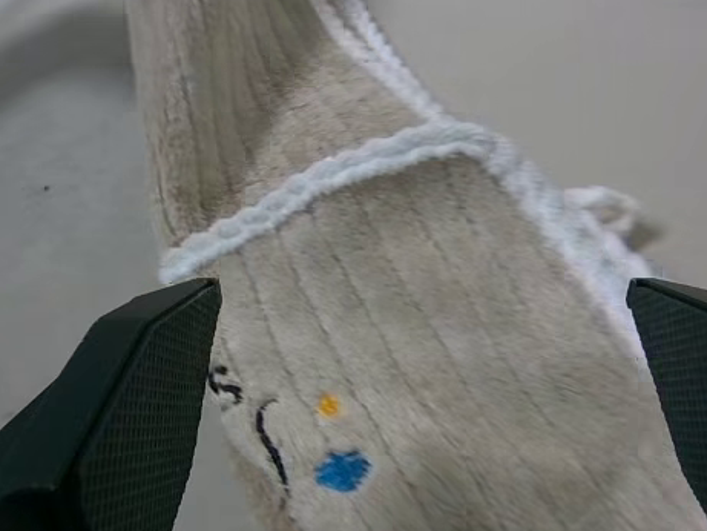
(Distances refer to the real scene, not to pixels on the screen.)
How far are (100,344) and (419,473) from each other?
0.100 meters

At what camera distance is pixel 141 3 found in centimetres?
22.9

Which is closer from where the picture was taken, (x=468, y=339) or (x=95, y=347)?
(x=95, y=347)

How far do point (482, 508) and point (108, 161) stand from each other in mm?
219

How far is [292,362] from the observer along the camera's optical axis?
6.76 inches

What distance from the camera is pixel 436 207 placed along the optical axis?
0.176 m

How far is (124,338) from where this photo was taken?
0.073 meters

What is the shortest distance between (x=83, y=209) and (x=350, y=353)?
0.153 metres

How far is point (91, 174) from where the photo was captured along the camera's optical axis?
272mm

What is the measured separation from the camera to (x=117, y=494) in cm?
6.4

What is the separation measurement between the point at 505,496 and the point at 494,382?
0.028m

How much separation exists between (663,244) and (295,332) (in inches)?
4.33

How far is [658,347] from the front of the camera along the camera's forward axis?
0.308ft

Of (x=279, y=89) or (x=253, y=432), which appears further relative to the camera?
(x=279, y=89)

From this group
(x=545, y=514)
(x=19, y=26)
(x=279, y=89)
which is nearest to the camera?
(x=545, y=514)

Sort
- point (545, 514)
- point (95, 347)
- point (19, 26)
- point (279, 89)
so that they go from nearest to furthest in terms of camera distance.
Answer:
point (95, 347), point (545, 514), point (279, 89), point (19, 26)

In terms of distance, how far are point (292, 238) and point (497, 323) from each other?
6.6 cm

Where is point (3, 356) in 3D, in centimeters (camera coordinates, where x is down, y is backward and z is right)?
(3.3, -22.3, -12.8)

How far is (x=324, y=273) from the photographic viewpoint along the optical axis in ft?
0.583

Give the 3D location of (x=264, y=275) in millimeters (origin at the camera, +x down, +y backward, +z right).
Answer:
(3, -183, -27)

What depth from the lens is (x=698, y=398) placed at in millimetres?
83

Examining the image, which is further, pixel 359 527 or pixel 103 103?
pixel 103 103

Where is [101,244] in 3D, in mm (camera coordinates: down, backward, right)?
(-8, -241, -100)
